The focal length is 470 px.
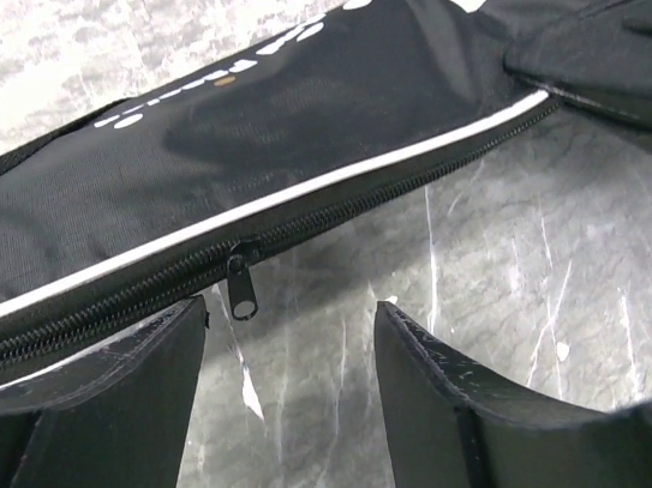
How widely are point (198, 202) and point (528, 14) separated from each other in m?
0.14

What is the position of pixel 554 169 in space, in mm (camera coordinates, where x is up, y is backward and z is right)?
(47, -303, 145)

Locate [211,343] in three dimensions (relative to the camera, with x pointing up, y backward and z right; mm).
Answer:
(-49, -226, -56)

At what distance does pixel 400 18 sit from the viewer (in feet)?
0.59

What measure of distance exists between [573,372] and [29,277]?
0.895 ft

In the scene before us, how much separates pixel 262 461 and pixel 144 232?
13.5cm

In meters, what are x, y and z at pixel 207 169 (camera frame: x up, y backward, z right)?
(0.024, -0.149, -0.038)

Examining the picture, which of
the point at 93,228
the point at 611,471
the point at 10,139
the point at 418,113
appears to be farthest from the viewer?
the point at 10,139

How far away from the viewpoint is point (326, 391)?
233 mm

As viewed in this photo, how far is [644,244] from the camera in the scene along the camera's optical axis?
305 millimetres

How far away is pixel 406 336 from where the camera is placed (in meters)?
0.11

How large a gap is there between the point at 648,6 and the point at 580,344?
0.19 m

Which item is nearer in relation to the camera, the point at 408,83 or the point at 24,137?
the point at 408,83

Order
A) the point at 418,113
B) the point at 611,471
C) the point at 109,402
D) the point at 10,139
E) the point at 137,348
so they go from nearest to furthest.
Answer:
the point at 611,471
the point at 109,402
the point at 137,348
the point at 418,113
the point at 10,139

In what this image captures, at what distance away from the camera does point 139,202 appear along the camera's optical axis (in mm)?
143

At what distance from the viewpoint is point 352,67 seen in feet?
0.55

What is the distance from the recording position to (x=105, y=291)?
0.440 feet

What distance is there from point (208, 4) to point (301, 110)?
161 mm

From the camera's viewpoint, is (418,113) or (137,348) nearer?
(137,348)

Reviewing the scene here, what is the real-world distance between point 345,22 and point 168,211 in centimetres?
10.0

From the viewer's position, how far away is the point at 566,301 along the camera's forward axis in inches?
11.04

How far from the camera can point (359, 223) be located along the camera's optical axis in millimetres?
261

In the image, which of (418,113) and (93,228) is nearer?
(93,228)
